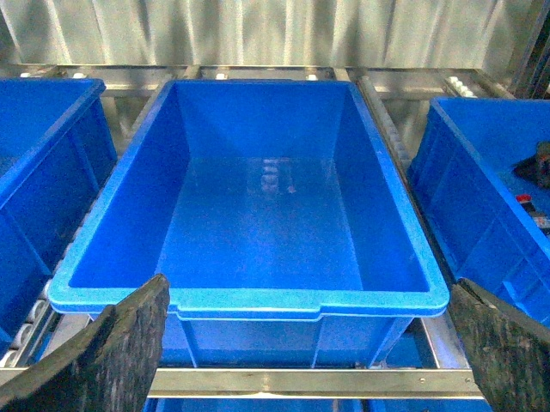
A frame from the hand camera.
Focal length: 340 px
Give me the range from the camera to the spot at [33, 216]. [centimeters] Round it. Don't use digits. Forty-four centimetres
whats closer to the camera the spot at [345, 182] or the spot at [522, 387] The spot at [522, 387]
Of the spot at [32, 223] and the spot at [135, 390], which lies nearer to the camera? The spot at [135, 390]
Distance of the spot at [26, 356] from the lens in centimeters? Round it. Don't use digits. Forty centimetres
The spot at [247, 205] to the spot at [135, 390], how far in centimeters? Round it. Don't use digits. Fifty-five centimetres
